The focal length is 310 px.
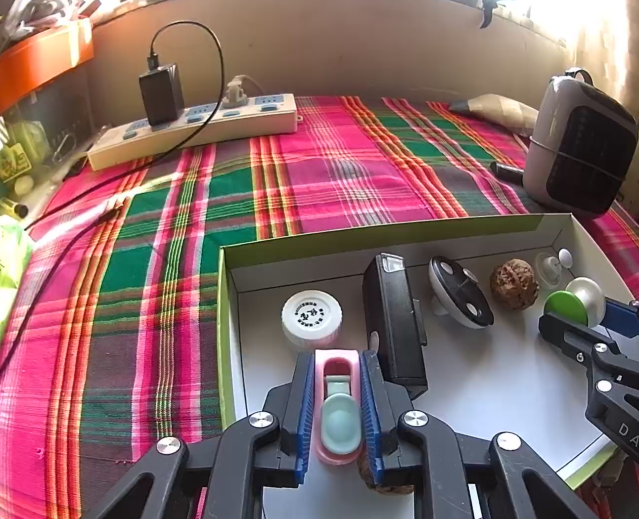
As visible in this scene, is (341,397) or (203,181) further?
(203,181)

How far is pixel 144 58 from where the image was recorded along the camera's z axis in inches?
13.85

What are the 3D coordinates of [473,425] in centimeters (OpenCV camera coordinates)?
(6.9, 7.5, 11.0)

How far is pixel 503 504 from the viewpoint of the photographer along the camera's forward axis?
41 millimetres

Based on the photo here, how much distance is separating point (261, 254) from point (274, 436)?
9.0cm

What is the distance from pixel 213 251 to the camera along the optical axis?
0.18 meters

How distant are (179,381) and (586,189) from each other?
1.137ft

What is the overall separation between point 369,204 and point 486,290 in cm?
10.2

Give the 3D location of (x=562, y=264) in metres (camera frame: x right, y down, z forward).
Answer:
(0.148, 0.000, 0.144)

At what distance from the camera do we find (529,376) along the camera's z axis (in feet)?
0.41

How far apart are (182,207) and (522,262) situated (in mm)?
235

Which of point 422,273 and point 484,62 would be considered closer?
point 422,273

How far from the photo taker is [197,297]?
0.526 ft

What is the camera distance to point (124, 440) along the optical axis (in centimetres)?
10.4

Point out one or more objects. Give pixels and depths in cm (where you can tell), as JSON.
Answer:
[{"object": "power strip", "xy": [220, 127], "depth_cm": 28.8}, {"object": "black block", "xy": [392, 322], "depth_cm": 11.9}, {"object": "orange shelf", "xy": [19, 70]}, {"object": "white cap", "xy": [311, 317], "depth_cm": 13.0}]

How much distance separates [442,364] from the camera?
132 millimetres

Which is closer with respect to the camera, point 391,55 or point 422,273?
point 422,273

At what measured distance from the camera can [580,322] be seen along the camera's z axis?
0.391 ft
